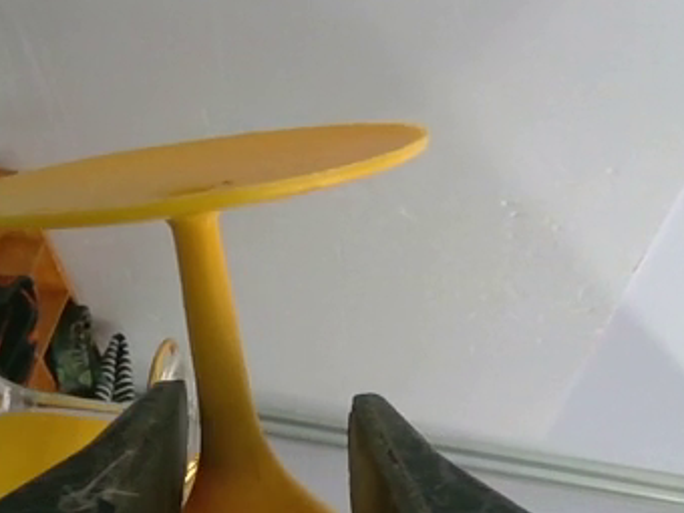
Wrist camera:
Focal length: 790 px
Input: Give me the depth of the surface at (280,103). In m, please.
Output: 0.587 m, roughly.
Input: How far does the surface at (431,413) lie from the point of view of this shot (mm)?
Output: Approximately 937 mm.
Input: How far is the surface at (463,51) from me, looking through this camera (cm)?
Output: It's roughly 53.2 cm from the lens.
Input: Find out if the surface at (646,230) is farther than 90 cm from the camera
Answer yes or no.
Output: No.
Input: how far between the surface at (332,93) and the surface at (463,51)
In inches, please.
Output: Straight line: 3.8 in.
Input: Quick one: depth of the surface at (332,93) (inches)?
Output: About 22.6 in from the camera.
